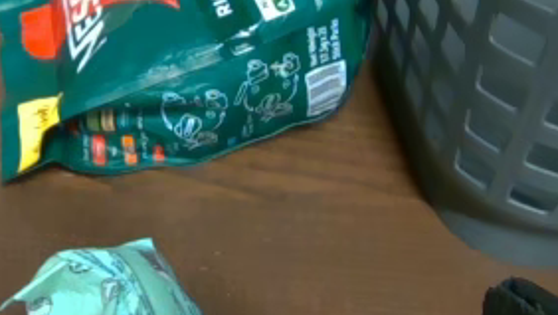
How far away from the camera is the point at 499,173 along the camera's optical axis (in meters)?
0.280

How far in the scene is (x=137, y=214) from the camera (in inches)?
12.39

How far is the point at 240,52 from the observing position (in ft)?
1.003

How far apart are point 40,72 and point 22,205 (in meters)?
0.088

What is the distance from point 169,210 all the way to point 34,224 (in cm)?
6.6

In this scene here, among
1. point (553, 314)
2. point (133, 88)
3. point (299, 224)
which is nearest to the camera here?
point (553, 314)

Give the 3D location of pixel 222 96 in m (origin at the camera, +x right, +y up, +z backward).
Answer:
(-0.028, 0.030, -0.315)

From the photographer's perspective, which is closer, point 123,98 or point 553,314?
point 553,314

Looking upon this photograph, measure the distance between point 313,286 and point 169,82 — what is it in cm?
11.4

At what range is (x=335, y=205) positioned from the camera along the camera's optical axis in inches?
13.38

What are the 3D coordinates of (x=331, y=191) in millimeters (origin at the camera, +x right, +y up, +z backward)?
(25, -17, -347)

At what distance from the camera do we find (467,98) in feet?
0.902

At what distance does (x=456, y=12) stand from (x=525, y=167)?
0.218ft

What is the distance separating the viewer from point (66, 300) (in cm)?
23.0

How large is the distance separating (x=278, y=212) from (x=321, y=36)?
0.297 feet

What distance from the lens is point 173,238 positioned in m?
0.307

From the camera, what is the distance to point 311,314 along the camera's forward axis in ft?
0.953

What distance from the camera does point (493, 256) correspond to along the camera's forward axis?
0.330 m

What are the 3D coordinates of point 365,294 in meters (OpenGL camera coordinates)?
(0.036, -0.060, -0.303)

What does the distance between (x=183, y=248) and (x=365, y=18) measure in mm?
156

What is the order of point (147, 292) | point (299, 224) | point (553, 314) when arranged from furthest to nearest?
point (299, 224) > point (147, 292) > point (553, 314)
